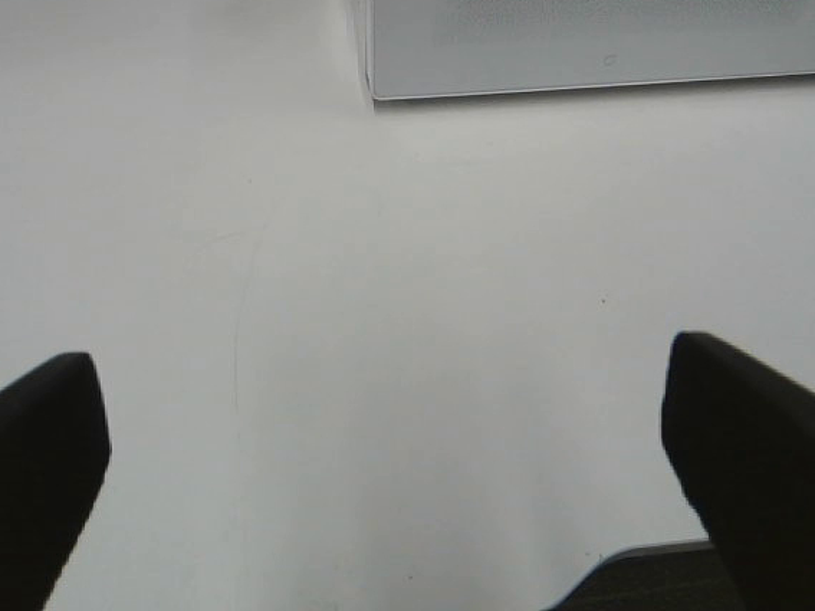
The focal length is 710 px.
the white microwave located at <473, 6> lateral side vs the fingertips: right
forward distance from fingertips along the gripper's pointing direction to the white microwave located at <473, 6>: 0.39m
